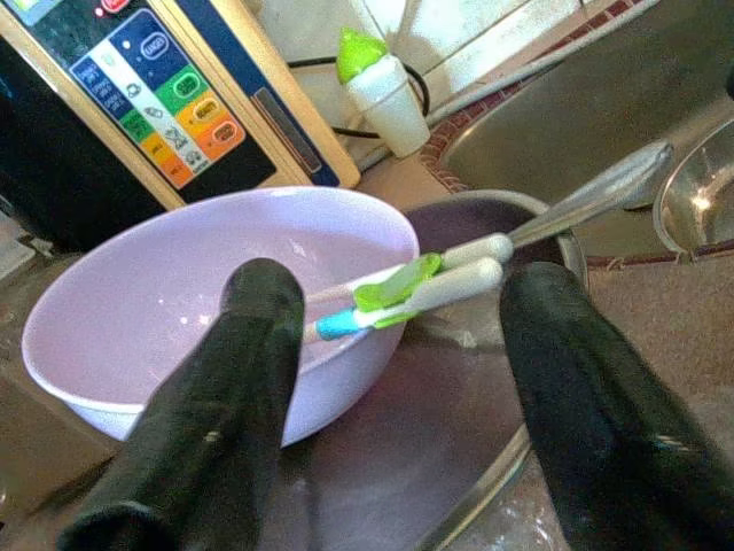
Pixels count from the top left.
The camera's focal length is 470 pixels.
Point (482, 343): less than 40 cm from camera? yes
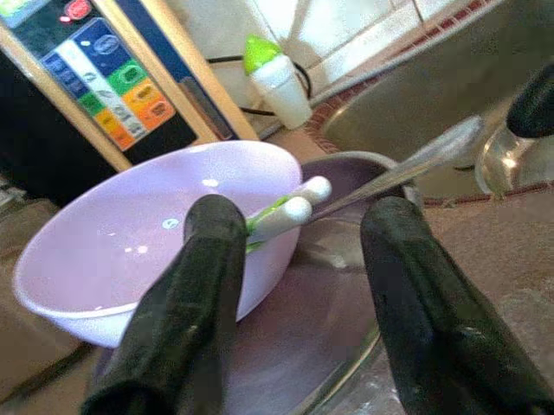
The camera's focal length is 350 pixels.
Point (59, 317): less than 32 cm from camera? yes
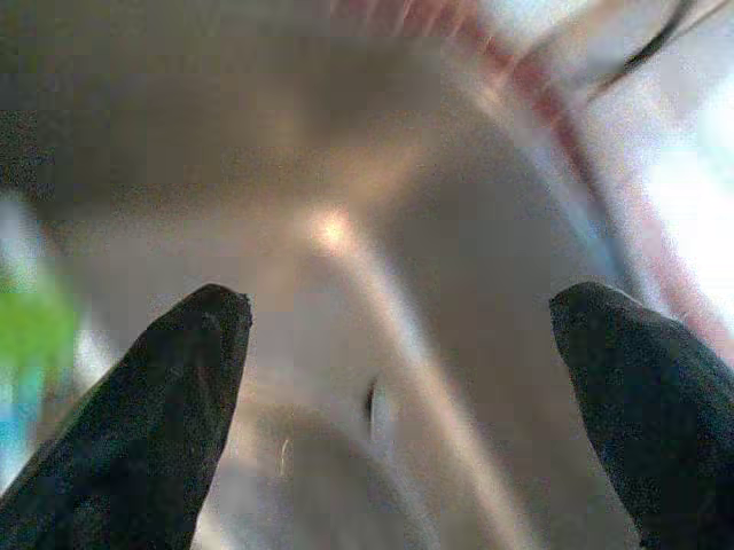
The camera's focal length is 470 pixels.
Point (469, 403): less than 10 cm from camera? no
